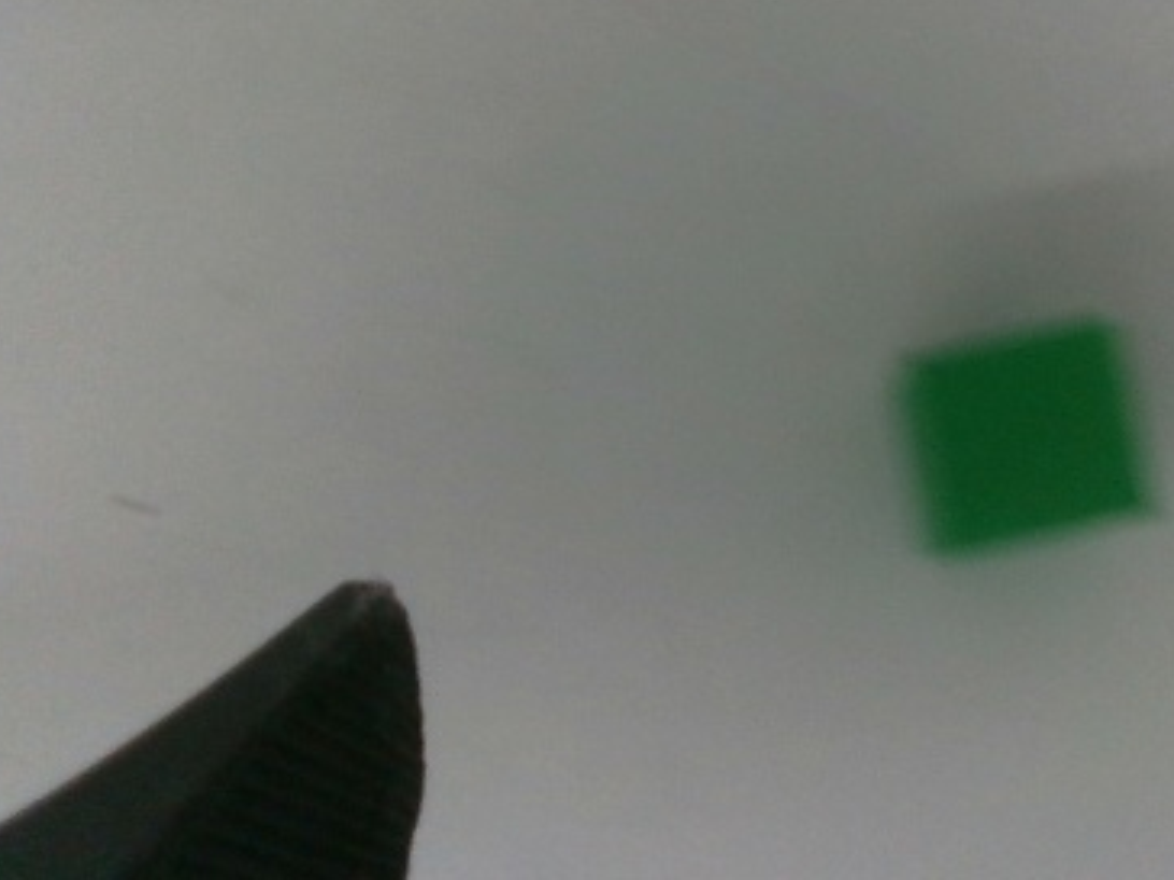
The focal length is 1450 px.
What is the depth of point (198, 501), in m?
0.383
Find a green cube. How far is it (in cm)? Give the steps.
Position in the image: (1024, 433)
Edge pixels: (917, 456), (1135, 412)
Apparent span = √((1135 − 917)² + (456 − 412)²) = 222 px
Actual span ≈ 5.2 cm
Distance from the camera = focal length × actual span / apparent span = 1450 × 5.2 / 222 = 34.0 cm
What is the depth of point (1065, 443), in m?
0.338
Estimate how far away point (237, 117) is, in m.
0.406
